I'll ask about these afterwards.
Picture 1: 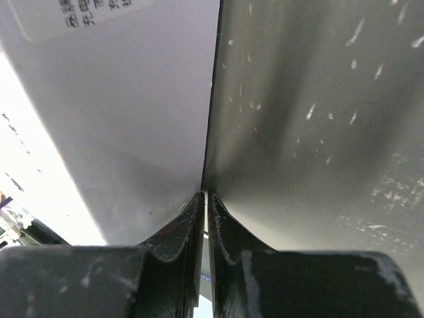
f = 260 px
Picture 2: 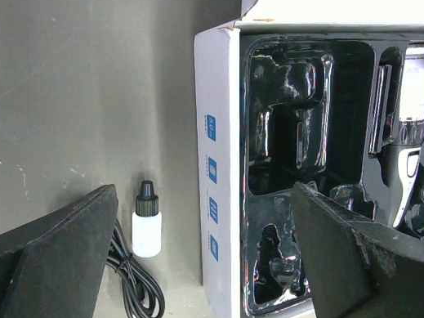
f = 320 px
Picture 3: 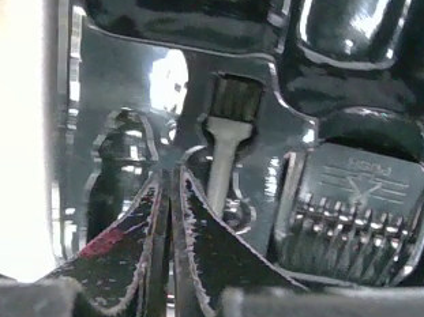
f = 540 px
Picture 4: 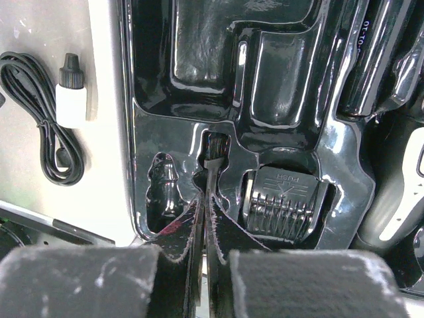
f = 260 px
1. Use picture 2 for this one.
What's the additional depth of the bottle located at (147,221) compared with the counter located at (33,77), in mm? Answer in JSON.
{"value_mm": 36}
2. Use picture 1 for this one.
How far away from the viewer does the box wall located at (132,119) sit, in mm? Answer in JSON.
{"value_mm": 74}
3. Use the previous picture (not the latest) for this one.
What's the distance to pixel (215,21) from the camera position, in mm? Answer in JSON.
{"value_mm": 161}
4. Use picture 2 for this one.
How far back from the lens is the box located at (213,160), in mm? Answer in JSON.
{"value_mm": 210}
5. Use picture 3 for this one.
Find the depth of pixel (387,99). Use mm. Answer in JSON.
{"value_mm": 161}
